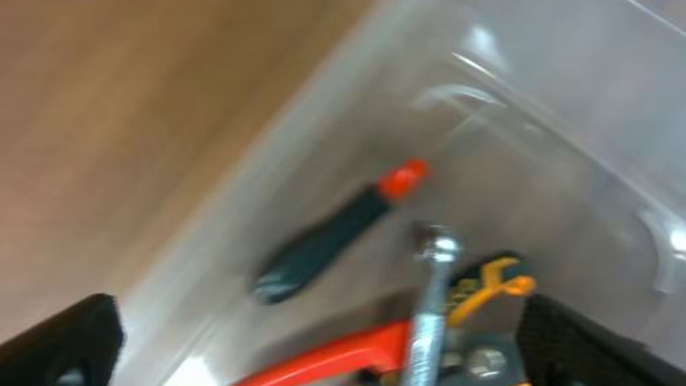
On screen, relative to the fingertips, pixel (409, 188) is higher.
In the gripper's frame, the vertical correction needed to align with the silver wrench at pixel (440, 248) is 0.051 metres down.
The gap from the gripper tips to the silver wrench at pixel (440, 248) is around 0.117 metres.
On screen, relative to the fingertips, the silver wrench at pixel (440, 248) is higher.
